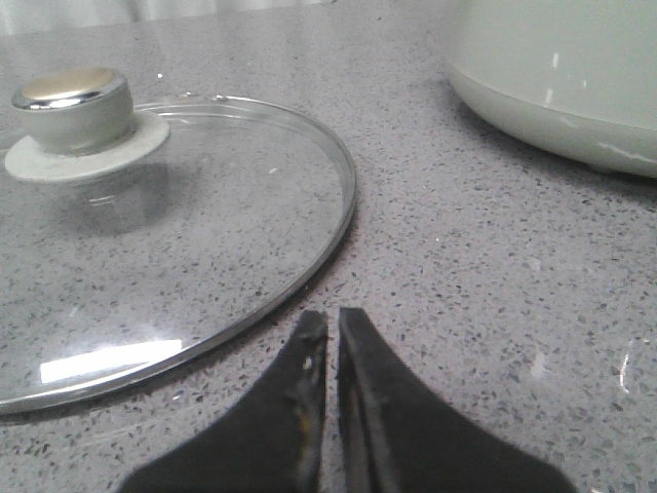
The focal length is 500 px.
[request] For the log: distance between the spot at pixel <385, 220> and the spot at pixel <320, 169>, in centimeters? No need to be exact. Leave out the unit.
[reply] 6
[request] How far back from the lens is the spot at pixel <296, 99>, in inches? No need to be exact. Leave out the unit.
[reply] 14
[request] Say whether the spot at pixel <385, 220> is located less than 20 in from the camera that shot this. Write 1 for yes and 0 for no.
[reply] 1
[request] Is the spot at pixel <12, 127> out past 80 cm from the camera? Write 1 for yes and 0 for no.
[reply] 0
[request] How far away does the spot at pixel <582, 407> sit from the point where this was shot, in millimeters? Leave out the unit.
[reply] 152
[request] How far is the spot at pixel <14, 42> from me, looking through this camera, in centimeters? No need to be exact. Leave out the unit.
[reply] 55
